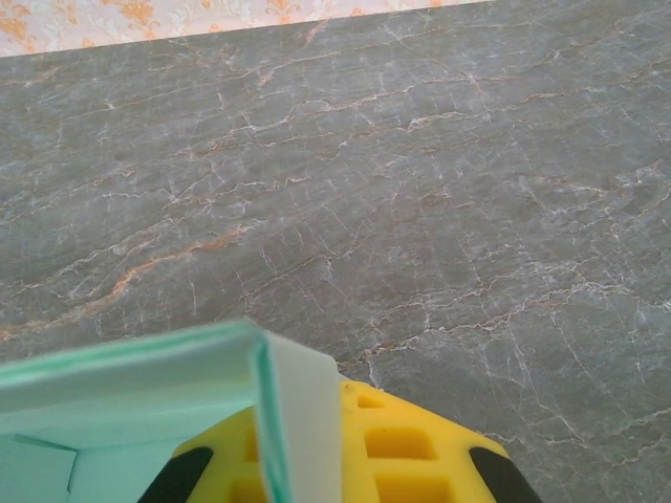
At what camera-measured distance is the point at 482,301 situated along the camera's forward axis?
0.688 feet

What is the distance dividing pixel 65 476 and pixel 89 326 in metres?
0.086

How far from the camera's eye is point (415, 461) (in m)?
0.060

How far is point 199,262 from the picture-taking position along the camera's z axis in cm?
24.9

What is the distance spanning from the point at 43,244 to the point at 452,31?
0.353m

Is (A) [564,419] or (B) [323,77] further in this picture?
(B) [323,77]

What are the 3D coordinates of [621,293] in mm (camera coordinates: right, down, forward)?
(140, 23, 202)

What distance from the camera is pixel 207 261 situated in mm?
249

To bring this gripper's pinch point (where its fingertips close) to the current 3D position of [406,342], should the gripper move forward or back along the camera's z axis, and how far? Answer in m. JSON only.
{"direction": "forward", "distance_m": 0.111}

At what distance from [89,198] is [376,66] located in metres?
0.241

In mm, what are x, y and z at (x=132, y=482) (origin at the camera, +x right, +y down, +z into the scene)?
(-88, 100, 172)

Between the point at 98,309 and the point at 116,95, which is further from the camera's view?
the point at 116,95

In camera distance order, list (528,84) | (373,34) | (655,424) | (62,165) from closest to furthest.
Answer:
(655,424) < (528,84) < (62,165) < (373,34)

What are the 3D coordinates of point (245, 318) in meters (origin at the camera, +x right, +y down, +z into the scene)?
(-0.051, 0.038, 0.224)

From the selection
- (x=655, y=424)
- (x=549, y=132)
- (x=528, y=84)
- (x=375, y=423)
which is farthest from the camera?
(x=528, y=84)

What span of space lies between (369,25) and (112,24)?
0.261 metres

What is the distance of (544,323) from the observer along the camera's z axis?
199mm

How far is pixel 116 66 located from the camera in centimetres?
38.9

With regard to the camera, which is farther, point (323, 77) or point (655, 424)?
point (323, 77)

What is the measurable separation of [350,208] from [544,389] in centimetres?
14.3

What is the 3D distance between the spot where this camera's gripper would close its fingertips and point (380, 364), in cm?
11.1

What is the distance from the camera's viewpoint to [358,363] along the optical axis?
0.661ft

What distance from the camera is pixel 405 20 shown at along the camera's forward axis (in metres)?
0.362

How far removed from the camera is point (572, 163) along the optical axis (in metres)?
0.249

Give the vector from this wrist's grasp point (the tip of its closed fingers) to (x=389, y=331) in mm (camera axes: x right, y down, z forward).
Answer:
(25, 7, 115)

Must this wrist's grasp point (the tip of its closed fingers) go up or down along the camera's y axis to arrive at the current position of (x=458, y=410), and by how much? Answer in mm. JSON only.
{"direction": "down", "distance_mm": 38}

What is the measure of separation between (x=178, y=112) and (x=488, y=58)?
25.1 cm
